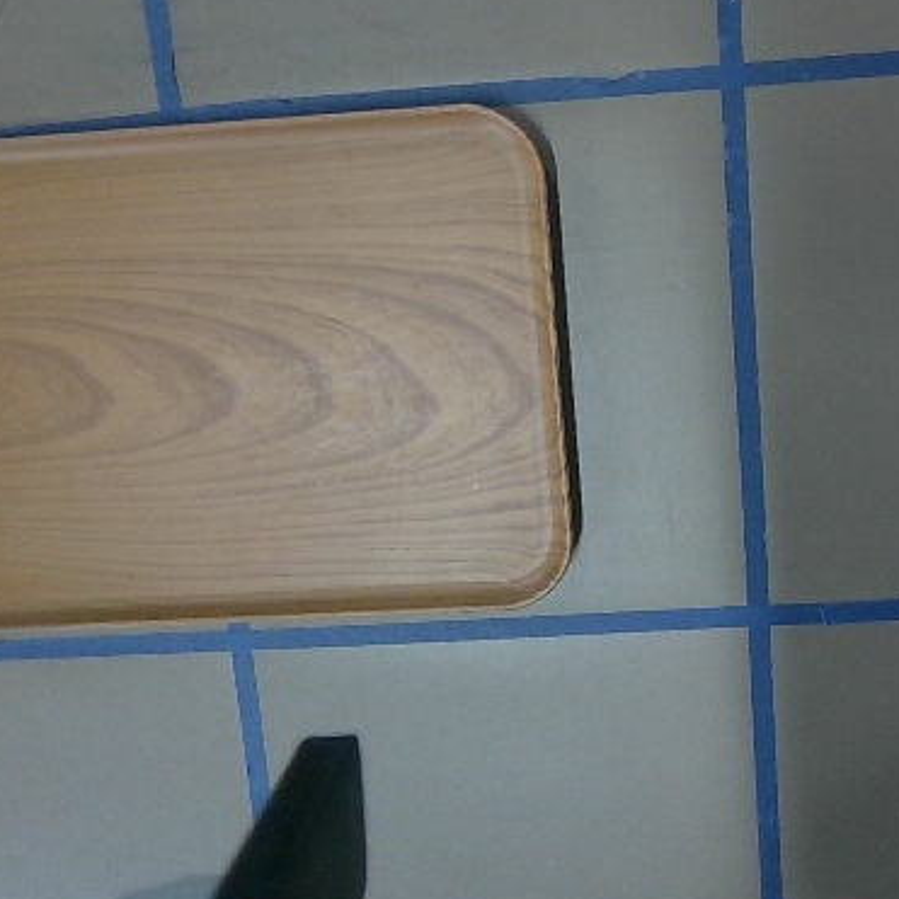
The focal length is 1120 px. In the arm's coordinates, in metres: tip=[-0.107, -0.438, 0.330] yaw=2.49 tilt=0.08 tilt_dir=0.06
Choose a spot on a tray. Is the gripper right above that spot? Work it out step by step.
Tray: at (212, 367)
Where the gripper would land: (685, 368)
Gap right in the picture ≈ -0.210 m
Gap up in the picture ≈ 0.001 m
Picture right, in the arm's axes = (cos(yaw), sin(yaw)) = (cos(2.49), sin(2.49)) = (-0.795, 0.606)
Picture up, in the arm's axes = (-sin(yaw), cos(yaw)) = (-0.606, -0.795)
Move = gap right × picture right + gap up × picture up = -0.210 × (-0.795, 0.606) + 0.001 × (-0.606, -0.795) = (0.166, -0.128) m
Target = tip + move = (-0.107, -0.438) + (0.166, -0.128) = (0.059, -0.566) m
Distance to move = √(0.166² + (-0.128)²) = 0.210 m
Lined up (within 0.02 m)? 0.210 ≥ 0.02, so no
